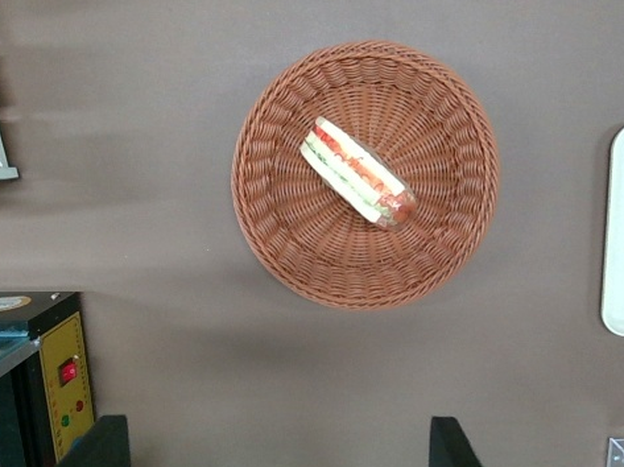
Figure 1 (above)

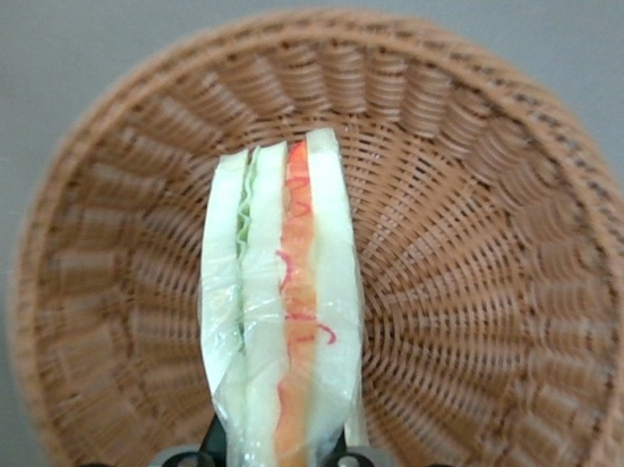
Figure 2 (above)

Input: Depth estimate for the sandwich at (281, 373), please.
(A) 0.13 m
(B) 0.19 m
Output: (A)
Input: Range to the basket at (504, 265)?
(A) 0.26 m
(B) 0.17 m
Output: (A)
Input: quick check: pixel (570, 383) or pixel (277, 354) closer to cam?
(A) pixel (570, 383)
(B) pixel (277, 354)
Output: (B)
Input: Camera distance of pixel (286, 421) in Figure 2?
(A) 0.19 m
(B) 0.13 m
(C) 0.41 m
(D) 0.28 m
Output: (B)
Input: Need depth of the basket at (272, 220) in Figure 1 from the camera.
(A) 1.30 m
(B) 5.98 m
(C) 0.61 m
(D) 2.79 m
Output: (C)
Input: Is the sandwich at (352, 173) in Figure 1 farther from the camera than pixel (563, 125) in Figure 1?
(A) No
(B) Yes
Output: (A)
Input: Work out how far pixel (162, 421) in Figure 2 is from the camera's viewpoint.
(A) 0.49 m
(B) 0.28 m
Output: (B)
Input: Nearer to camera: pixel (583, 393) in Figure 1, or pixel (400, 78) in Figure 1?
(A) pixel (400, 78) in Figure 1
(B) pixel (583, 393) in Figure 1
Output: (A)
